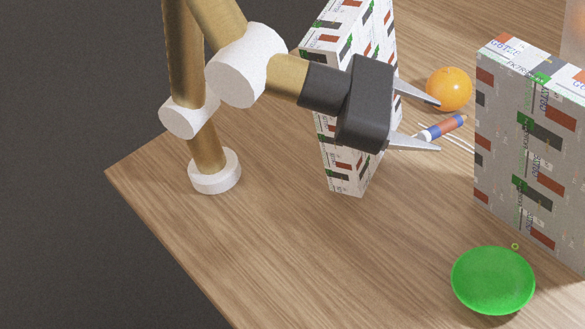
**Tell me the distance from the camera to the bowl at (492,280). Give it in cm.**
98.6

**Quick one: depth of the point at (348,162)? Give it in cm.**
108.2

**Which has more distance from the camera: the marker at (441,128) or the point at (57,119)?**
point at (57,119)

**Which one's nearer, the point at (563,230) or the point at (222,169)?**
point at (563,230)

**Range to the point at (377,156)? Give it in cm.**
116.7

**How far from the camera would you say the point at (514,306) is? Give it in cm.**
94.0

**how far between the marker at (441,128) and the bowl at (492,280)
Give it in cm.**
29.3

